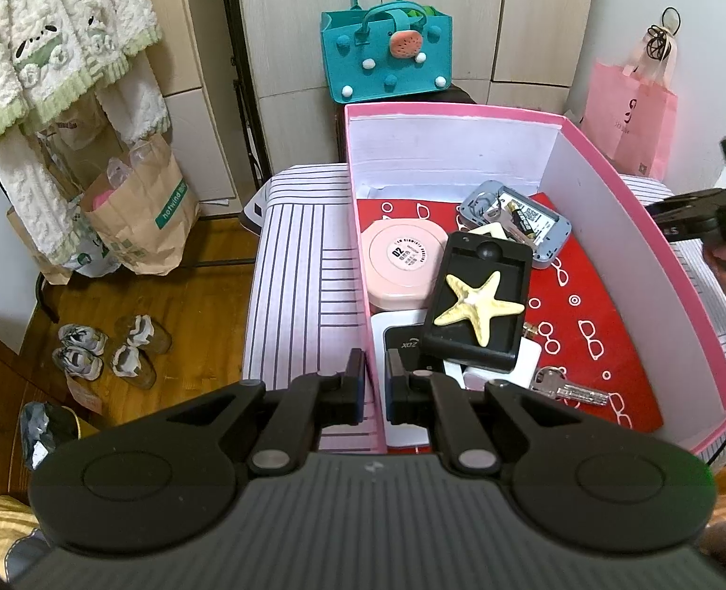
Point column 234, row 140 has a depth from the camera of 1.136 m.
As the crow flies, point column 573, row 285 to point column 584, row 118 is 0.964 m.
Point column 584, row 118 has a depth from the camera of 0.847 m.
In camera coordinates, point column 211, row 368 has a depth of 0.980 m.
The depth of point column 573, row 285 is 0.256 m.
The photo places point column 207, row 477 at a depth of 0.052 m.
